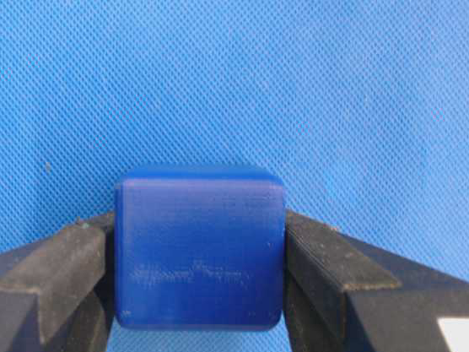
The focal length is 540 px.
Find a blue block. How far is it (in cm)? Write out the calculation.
Position in the image: (200, 230)
Opposite edges: (115, 248), (283, 248)
Apparent size = 283 - 115 = 168 px
Physical size ~ 4.1 cm
Depth = focal length * physical size / apparent size = 540 * 4.1 / 168 = 13.2 cm
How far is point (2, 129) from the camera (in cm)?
16.6
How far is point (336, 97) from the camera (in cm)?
16.6
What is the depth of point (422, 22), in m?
0.162
